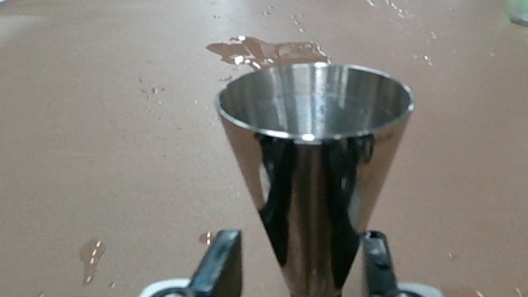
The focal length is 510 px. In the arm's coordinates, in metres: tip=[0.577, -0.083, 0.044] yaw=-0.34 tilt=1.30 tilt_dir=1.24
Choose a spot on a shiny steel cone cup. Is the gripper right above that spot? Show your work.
Shiny steel cone cup: at (313, 176)
Spot straight below the gripper: (300, 275)
Error right in the image ≈ 0.007 m
Error up in the image ≈ -0.027 m (as if seen from straight overhead; perspective puts the point's pixel above the landing spot)
Image right, in the arm's axes = (cos(yaw), sin(yaw)) = (cos(-0.34), sin(-0.34)) = (0.943, -0.333)
Image up, in the arm's axes = (-sin(yaw), cos(yaw)) = (0.333, 0.943)
Move = error right * image right + error up * image up = 0.007 * (0.943, -0.333) + (-0.027) * (0.333, 0.943) = (-0.002, -0.028) m
New position = tip + move = (0.577, -0.083) + (-0.002, -0.028) = (0.575, -0.111) m
Distance to move = sqrt((-0.002)^2 + (-0.028)^2) = 0.028 m
Lined up (within 0.02 m)? 0.028 >= 0.02, so no
